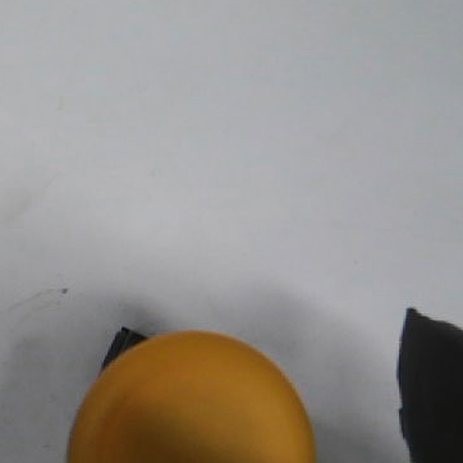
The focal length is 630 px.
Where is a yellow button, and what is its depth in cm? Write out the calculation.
Position in the image: (192, 450)
Edge pixels: (69, 444), (313, 444)
Apparent size = 313 − 69 = 244 px
Physical size ≈ 3.8 cm
Distance = focal length × physical size / apparent size = 630 × 3.8 / 244 = 9.8 cm
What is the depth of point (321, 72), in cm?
19.3
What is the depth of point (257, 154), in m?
0.185
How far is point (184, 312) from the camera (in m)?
0.174
